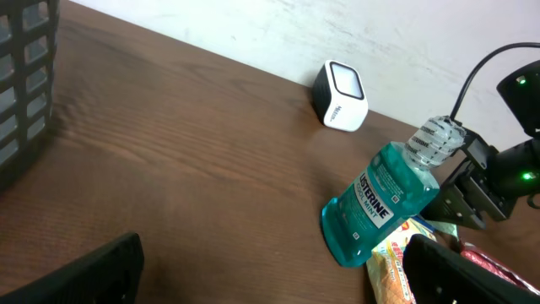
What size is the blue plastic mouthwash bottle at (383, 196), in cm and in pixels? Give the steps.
Actual span ≈ 17.7 cm
Endpoints: (330, 250), (456, 124)
Span in pixels = √((456 − 330)² + (250 − 124)²) = 178 px
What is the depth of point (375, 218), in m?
0.259
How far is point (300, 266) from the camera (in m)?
0.280
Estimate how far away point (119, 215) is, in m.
0.243
